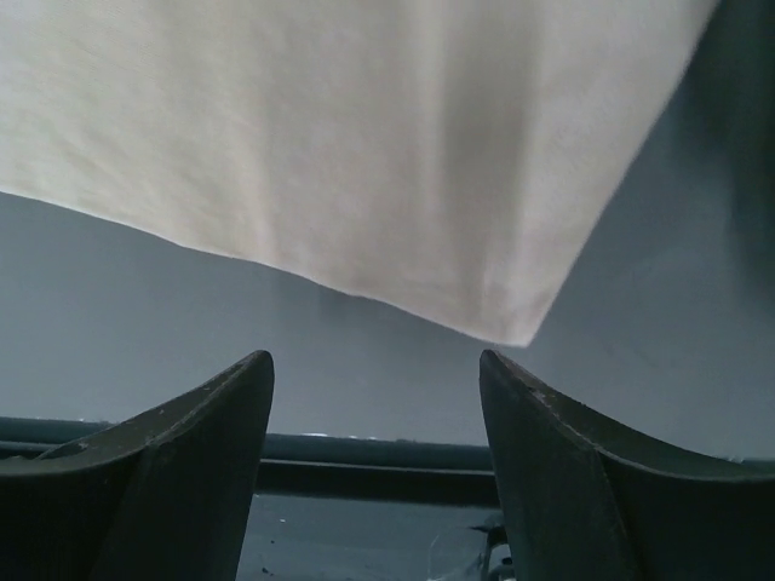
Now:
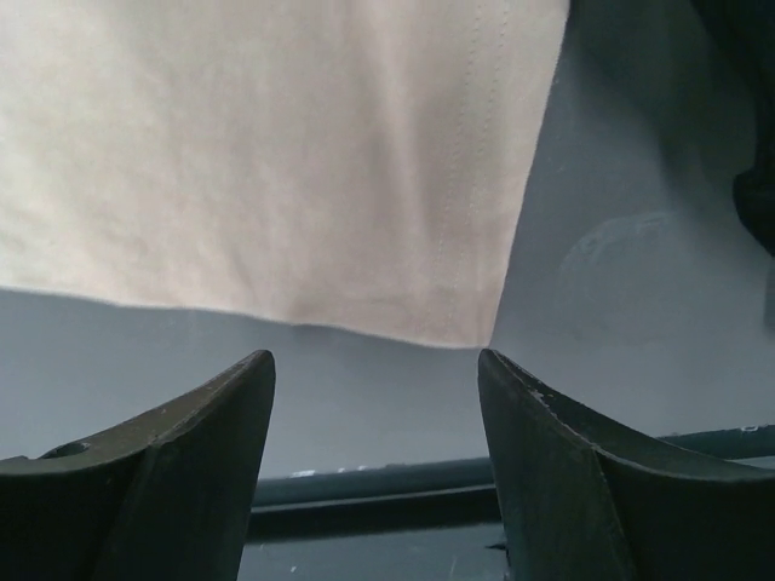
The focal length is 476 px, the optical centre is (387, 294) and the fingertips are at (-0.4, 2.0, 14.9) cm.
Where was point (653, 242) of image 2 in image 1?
[703, 279]
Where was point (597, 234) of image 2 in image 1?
[654, 262]
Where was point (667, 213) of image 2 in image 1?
[723, 256]
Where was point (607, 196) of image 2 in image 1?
[673, 230]
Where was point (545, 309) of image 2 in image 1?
[588, 321]
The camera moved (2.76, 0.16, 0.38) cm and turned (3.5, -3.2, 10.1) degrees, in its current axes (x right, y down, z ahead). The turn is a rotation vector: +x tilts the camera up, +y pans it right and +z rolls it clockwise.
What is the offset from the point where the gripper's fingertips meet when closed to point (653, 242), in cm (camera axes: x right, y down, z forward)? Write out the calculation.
Same point in image 1: (703, 279)
Lens distortion: small
Without the rotation = (703, 279) rotated by (-3.5, 3.2, -10.1) degrees = (736, 248)
Shift in x = 736 - 653 = 83 px
Pixels from centre = 736 - 387 = 349 px
Depth = (focal length · move right - pixels from centre · move ahead) / shift = (476 · 2.76 - 349 · 0.38) / 83 = (1313.76 - 132.62) / 83 = 1181.14 / 83 = 14.2 cm
Right of the camera = (x - centre x) · depth / focal length = (653 - 387) · 14.2 / 476 = 7.9 cm
Down from the camera = (y - centre y) · depth / focal length = (242 - 294) · 14.2 / 476 = -1.6 cm
From the fingertips = (right, down, depth) - fingertips = (7.9, -1.6, 14.2) - (-0.4, 2.0, 14.9) = (8.3, -3.6, -0.7) cm
Is that point where the fingertips would close? no
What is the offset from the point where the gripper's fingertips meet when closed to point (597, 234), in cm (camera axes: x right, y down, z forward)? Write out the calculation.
Same point in image 1: (654, 262)
Lens distortion: small
Without the rotation = (654, 262) rotated by (-3.5, 3.2, -10.1) degrees = (681, 240)
Shift in x = 681 - 597 = 84 px
Pixels from centre = 681 - 387 = 294 px
Depth = (focal length · move right - pixels from centre · move ahead) / shift = (476 · 2.76 - 294 · 0.38) / 84 = (1313.76 - 111.72) / 84 = 1202.04 / 84 = 14.3 cm
Right of the camera = (x - centre x) · depth / focal length = (597 - 387) · 14.3 / 476 = 6.3 cm
Down from the camera = (y - centre y) · depth / focal length = (234 - 294) · 14.3 / 476 = -1.8 cm
From the fingertips = (right, down, depth) - fingertips = (6.3, -1.8, 14.3) - (-0.4, 2.0, 14.9) = (6.7, -3.8, -0.6) cm
Is that point where the fingertips would close? no
